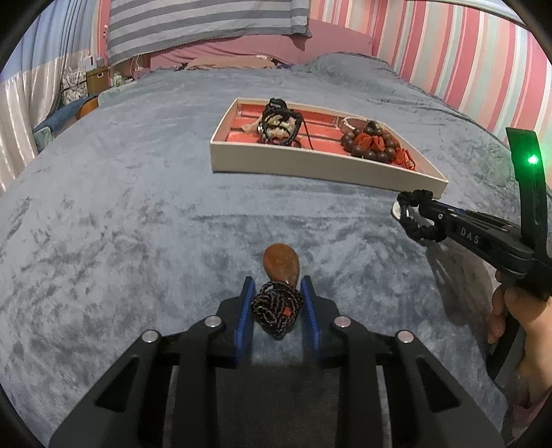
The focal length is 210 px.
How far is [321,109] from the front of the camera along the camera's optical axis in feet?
1.27

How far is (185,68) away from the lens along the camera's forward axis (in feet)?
3.71

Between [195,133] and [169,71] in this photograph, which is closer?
[195,133]

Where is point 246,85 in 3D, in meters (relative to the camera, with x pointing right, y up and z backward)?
(-0.106, 0.498, -0.631)

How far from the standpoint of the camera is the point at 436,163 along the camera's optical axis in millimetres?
350

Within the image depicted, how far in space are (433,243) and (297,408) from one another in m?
0.21

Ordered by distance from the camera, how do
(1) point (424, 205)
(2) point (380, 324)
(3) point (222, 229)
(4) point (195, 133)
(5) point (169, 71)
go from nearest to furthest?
(2) point (380, 324), (3) point (222, 229), (1) point (424, 205), (4) point (195, 133), (5) point (169, 71)

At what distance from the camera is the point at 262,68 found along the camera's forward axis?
3.811 ft

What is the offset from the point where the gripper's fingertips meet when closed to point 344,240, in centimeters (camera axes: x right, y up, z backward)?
(5.8, 2.3, -4.4)

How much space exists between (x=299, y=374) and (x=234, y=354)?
6.2 centimetres

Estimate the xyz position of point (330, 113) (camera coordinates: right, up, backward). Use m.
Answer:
(0.113, 0.237, -0.392)

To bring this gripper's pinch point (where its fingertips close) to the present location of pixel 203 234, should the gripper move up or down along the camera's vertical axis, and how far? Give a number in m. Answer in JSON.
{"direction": "up", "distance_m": 0.028}

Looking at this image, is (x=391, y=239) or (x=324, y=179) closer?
(x=391, y=239)

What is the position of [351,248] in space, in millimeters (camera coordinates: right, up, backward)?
(62, -18, -168)

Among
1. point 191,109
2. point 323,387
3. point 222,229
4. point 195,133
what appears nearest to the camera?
point 323,387

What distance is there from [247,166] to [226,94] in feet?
1.47

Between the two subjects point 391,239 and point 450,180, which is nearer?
point 391,239

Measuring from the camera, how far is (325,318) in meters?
0.08

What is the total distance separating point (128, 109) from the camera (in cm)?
42.9

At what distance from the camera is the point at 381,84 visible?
743mm

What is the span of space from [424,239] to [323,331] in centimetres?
18.6

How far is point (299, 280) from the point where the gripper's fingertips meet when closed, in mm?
20

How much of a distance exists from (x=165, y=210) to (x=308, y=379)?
17.6cm

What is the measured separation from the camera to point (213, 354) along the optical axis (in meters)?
0.06

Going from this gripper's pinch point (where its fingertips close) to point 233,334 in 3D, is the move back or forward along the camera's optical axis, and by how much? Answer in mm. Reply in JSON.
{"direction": "back", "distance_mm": 59}

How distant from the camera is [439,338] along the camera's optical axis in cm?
11.5
